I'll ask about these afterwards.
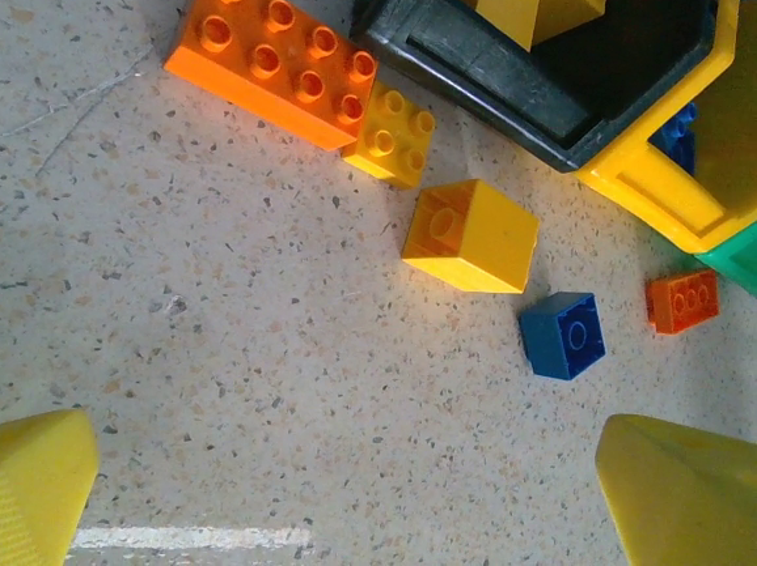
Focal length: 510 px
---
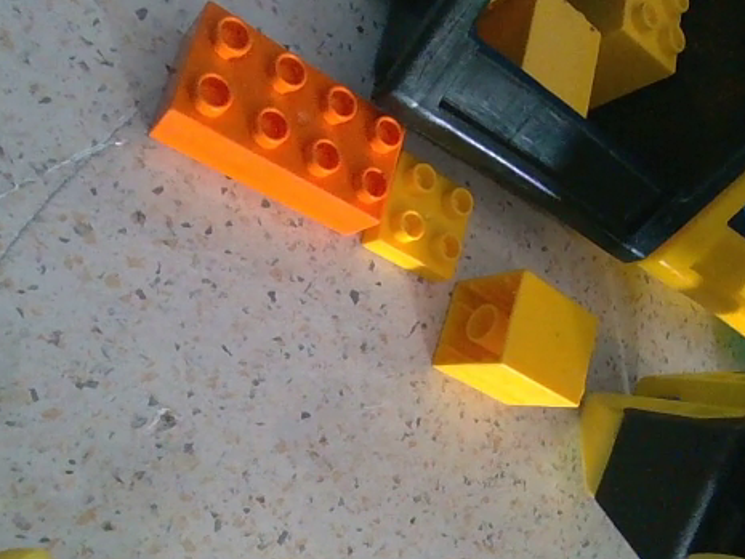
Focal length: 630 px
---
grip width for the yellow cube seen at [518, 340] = 0.049 m
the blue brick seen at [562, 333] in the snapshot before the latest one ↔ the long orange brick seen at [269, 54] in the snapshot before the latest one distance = 0.174 m
